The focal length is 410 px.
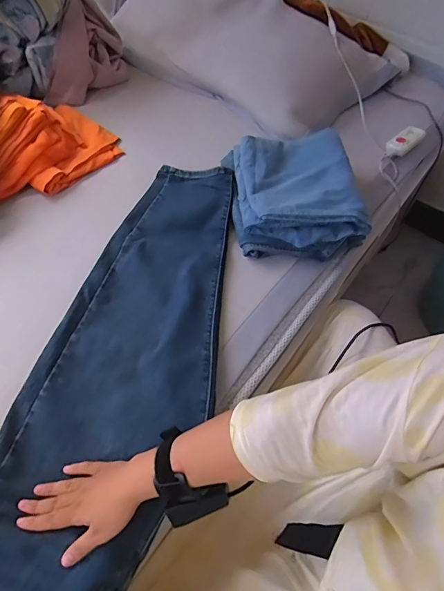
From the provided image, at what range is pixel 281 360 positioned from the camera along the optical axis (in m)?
0.679

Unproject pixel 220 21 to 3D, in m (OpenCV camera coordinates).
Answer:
(-0.005, -0.729, 1.092)

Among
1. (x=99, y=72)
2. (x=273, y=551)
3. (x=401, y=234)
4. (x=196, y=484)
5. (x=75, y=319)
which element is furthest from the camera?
(x=401, y=234)

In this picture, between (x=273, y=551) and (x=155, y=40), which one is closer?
(x=273, y=551)

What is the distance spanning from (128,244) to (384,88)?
868 millimetres

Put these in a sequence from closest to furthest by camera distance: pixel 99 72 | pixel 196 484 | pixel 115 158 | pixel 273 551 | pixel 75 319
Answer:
pixel 196 484, pixel 273 551, pixel 75 319, pixel 115 158, pixel 99 72

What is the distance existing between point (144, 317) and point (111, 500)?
28.6 centimetres

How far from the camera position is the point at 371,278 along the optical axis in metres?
1.426

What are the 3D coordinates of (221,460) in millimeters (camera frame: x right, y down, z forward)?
(0, 167, 414)

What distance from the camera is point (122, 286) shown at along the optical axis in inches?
27.69

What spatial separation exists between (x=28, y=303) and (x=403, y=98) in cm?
109.9

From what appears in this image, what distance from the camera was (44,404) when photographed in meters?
0.574

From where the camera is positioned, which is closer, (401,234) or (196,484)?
(196,484)

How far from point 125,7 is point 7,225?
27.51 inches

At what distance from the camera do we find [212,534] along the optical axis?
25.75 inches

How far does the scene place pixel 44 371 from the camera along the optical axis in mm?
595

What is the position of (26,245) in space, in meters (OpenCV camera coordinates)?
(-0.348, -0.089, 0.733)

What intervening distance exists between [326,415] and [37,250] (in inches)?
23.81

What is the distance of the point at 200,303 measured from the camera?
2.239ft

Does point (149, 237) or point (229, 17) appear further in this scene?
point (229, 17)

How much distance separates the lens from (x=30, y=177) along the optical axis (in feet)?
2.702

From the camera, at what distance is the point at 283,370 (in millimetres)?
671

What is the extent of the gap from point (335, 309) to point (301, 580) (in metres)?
0.434
